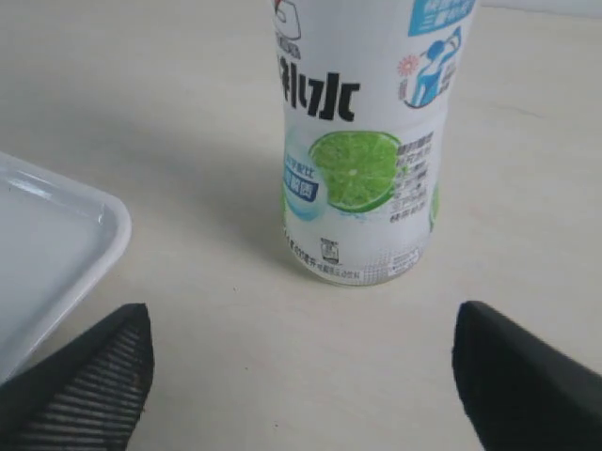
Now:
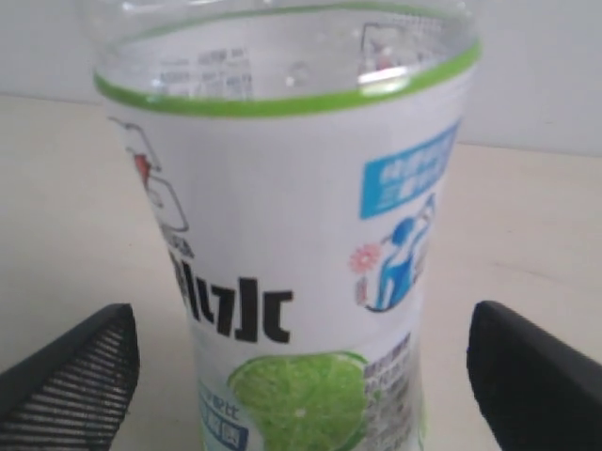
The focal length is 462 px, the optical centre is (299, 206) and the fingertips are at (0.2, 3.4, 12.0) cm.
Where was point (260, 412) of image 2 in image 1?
[327, 171]
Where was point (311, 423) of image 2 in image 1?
[359, 180]
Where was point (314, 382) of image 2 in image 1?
[364, 152]
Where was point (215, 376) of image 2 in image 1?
[301, 148]
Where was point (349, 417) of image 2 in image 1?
[383, 180]
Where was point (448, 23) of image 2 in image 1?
out of view
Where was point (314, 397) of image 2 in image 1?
[363, 163]
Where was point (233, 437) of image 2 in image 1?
[308, 191]
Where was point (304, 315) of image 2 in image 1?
[365, 103]
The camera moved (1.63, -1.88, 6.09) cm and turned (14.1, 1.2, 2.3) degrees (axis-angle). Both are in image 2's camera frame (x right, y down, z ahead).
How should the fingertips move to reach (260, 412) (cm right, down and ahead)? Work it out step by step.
Same point in image 1: (327, 171)
Lens distortion: small
Corrected for the turn = (327, 171) rotated by (-14.1, -1.2, -2.3) degrees = (318, 285)
Disparity in y = 285 - 412 = -127 px
Pixels from centre = 285 - 206 = 79 px
Depth = (focal length * move down - pixels from centre * move ahead) / disparity = (462 * (-1.88) - 79 * 6.09) / (-127) = (-868.56 - 481.11) / (-127) = -1349.67 / (-127) = 10.6 cm
Right of the camera = (x - centre x) * depth / focal length = (260 - 299) * 10.6 / 462 = -0.9 cm
Down from the camera = (y - centre y) * depth / focal length = (412 - 206) * 10.6 / 462 = 4.7 cm
From the fingertips = (right, down, depth) - fingertips = (-0.9, 4.7, 10.6) - (0.2, 3.4, 12.0) = (-1.1, 1.3, -1.4) cm
Between the fingers? yes
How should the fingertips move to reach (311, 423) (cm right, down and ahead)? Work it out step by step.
Same point in image 1: (359, 180)
Lens distortion: small
Corrected for the turn = (359, 180) rotated by (-14.1, -1.2, -2.3) degrees = (351, 292)
Disparity in y = 292 - 423 = -131 px
Pixels from centre = 292 - 206 = 86 px
Depth = (focal length * move down - pixels from centre * move ahead) / disparity = (462 * (-1.88) - 86 * 6.09) / (-131) = (-868.56 - 523.74) / (-131) = -1392.3 / (-131) = 10.6 cm
Right of the camera = (x - centre x) * depth / focal length = (311 - 299) * 10.6 / 462 = 0.3 cm
Down from the camera = (y - centre y) * depth / focal length = (423 - 206) * 10.6 / 462 = 5.0 cm
From the fingertips = (right, down, depth) - fingertips = (0.3, 5.0, 10.6) - (0.2, 3.4, 12.0) = (0.1, 1.6, -1.4) cm
Between the fingers? yes
